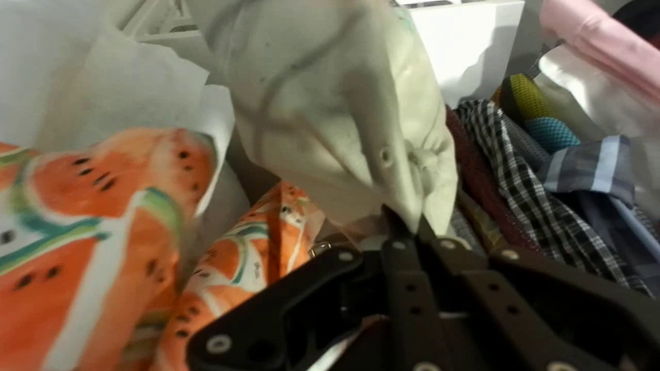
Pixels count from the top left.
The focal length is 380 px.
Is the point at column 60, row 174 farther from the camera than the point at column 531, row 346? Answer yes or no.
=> Yes.
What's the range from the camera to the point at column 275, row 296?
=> Somewhere near 10.1 centimetres.
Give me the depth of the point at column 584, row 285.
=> Roughly 10.4 centimetres.
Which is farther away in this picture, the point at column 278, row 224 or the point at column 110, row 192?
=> the point at column 278, row 224
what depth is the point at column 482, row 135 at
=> It's 38.9 centimetres away.
